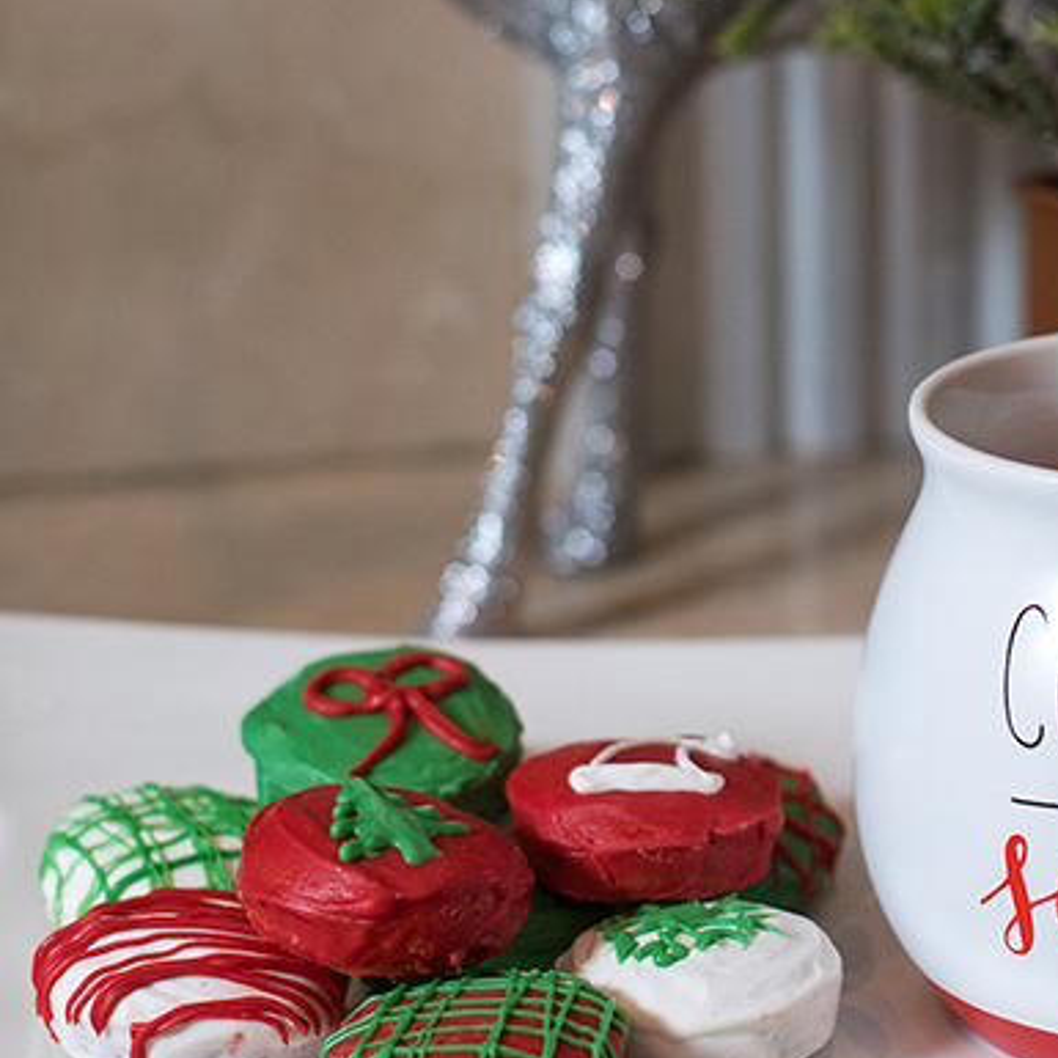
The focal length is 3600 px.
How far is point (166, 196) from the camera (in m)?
0.983
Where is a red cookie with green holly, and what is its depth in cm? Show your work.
Position in the image: (383, 880)
Edges: (243, 858), (526, 902)
Apparent size = sqrt((526 - 243)^2 + (902 - 858)^2) = 286 px
Real size: about 4.5 cm
Depth = focal length * real size / apparent size = 3600 * 4.5 / 286 = 56.6 cm
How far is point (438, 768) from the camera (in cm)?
61.2
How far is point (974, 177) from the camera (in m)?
0.989
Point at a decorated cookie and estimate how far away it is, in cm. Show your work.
Position in the image: (182, 996)
Edges: (34, 971), (336, 1020)
Apparent size = sqrt((336 - 34)^2 + (1020 - 971)^2) = 306 px
Real size: about 4.8 cm
Depth = focal length * real size / apparent size = 3600 * 4.8 / 306 = 56.5 cm
